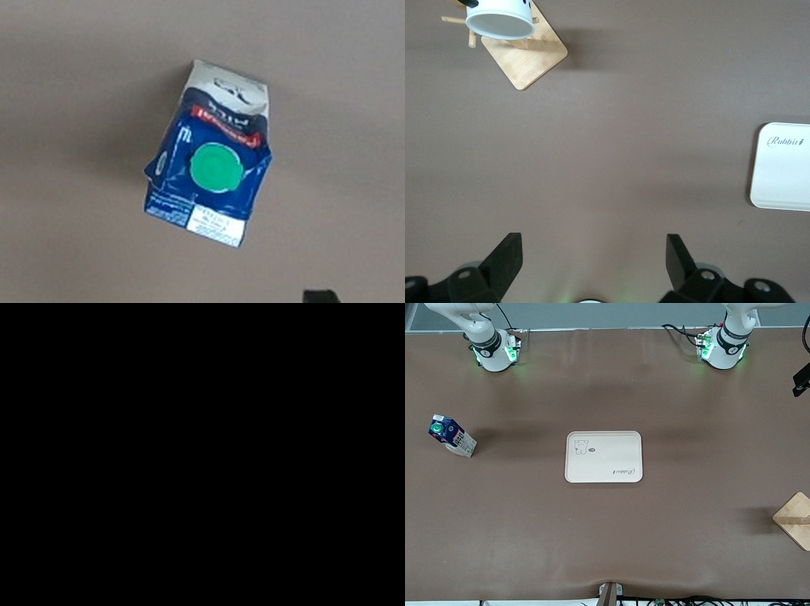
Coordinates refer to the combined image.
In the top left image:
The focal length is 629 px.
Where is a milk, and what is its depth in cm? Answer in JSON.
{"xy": [208, 160], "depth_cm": 41.8}
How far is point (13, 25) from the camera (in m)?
0.622
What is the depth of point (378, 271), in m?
0.637
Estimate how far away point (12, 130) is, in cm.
64.3
